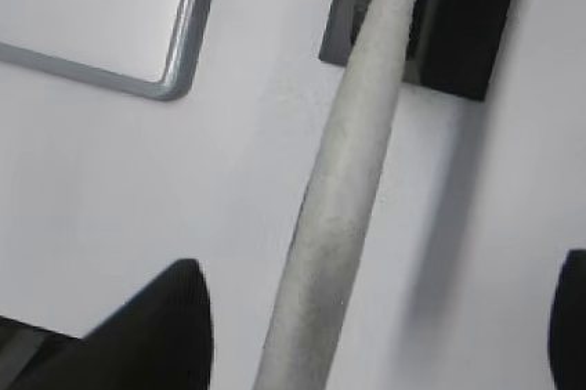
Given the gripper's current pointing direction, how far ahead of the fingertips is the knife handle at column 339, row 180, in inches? 2.1
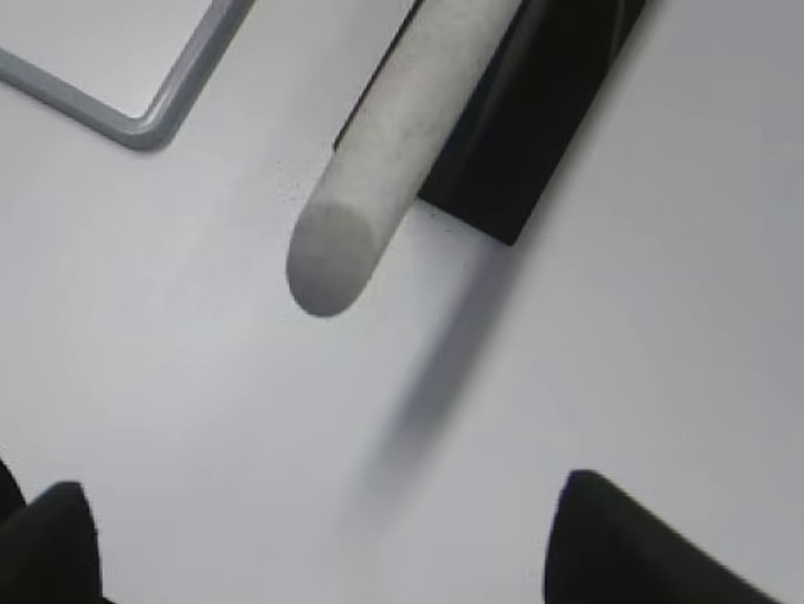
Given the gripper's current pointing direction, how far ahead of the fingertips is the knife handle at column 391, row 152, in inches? 2.6
